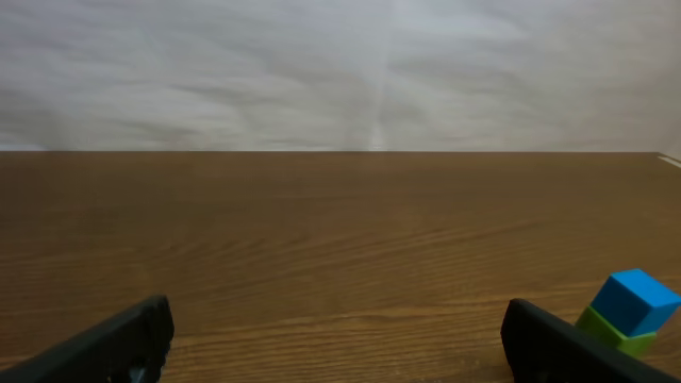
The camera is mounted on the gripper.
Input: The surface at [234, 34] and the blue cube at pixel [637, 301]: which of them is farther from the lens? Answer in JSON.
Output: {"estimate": "surface at [234, 34]"}
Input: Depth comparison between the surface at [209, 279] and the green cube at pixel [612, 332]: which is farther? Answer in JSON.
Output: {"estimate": "surface at [209, 279]"}
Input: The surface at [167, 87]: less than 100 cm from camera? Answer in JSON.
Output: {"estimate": true}
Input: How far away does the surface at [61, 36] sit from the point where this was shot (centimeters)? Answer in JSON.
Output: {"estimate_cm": 47.7}
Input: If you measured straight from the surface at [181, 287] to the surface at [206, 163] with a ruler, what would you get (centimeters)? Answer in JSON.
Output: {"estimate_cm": 28.1}
